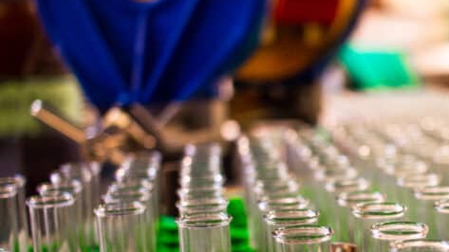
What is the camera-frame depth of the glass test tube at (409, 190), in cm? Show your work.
Edge pixels: (437, 174), (407, 212)
Physical size across the line of sight: about 2.6 cm
Size in the image = sqrt((437 - 407)^2 + (212 - 174)^2) = 48 px
Focal length: about 1300 px
Depth = focal length * physical size / size in the image = 1300 * 2.6 / 48 = 70.4 cm
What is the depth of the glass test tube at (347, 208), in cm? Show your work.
Edge pixels: (378, 191), (338, 239)
Physical size across the line of sight: about 3.2 cm
Size in the image = sqrt((378 - 338)^2 + (239 - 191)^2) = 62 px
Depth = focal length * physical size / size in the image = 1300 * 3.2 / 62 = 67.1 cm
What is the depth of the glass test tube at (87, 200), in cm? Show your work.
Edge pixels: (57, 170), (96, 242)
Physical size across the line of sight: about 4.8 cm
Size in the image = sqrt((96 - 57)^2 + (242 - 170)^2) = 82 px
Depth = focal length * physical size / size in the image = 1300 * 4.8 / 82 = 76.1 cm
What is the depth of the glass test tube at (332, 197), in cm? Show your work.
Edge pixels: (321, 216), (363, 177)
Physical size across the line of sight: about 3.1 cm
Size in the image = sqrt((363 - 321)^2 + (216 - 177)^2) = 57 px
Depth = focal length * physical size / size in the image = 1300 * 3.1 / 57 = 70.7 cm
